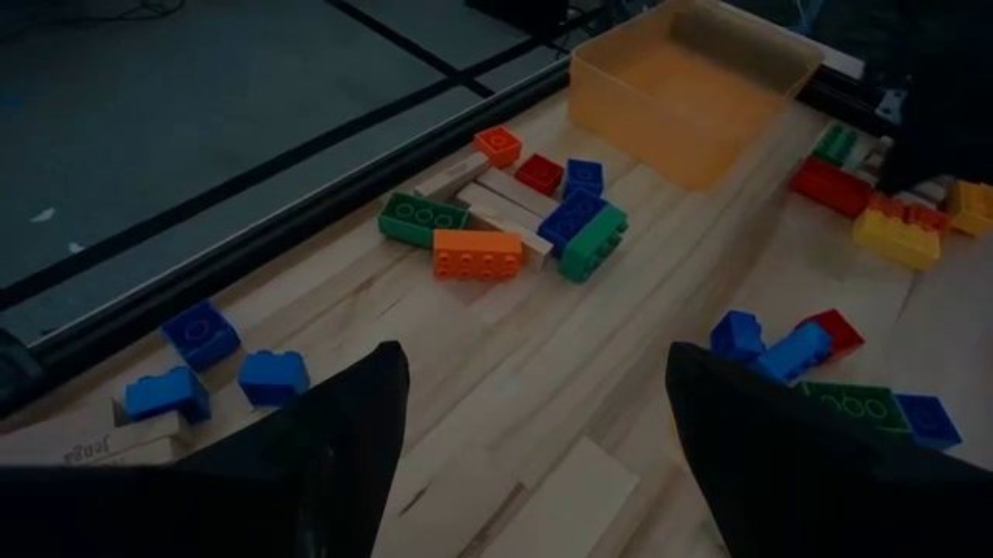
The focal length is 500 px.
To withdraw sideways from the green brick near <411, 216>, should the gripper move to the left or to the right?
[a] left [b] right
[b]
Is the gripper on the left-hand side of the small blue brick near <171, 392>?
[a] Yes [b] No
[b]
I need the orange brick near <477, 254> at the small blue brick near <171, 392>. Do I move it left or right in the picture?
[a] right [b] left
[b]
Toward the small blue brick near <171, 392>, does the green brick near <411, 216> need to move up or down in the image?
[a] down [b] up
[a]
